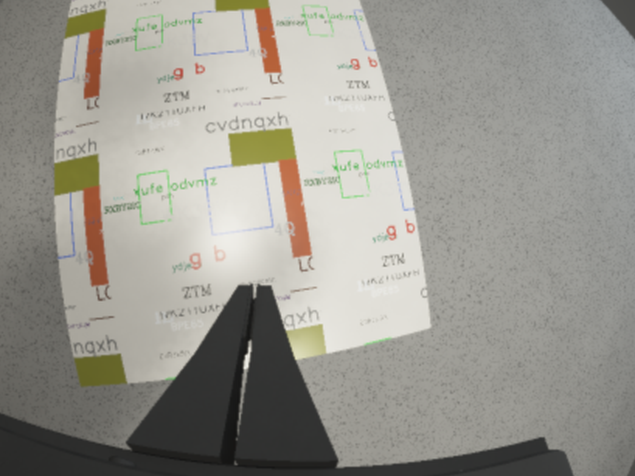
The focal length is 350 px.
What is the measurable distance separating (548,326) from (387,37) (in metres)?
0.250

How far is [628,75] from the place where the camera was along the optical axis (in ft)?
1.093

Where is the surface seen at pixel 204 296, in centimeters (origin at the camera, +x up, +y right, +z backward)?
(-3.1, -5.9, -17.7)

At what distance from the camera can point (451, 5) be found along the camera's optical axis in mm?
245

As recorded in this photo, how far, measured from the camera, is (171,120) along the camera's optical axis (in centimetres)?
18.1

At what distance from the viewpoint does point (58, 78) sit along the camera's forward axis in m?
0.165

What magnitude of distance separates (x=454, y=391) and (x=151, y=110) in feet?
0.843

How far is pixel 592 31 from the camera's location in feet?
1.043

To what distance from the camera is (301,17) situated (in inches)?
8.18

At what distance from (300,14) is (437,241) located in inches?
6.89

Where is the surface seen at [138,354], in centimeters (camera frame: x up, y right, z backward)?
(-6.2, -9.4, -16.5)

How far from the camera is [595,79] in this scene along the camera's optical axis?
297 millimetres

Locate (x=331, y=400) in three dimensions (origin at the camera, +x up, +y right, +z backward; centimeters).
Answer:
(-9.3, 0.9, -18.8)

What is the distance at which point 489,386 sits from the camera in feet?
0.710

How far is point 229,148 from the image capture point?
0.188 meters

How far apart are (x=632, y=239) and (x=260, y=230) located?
15.49 inches
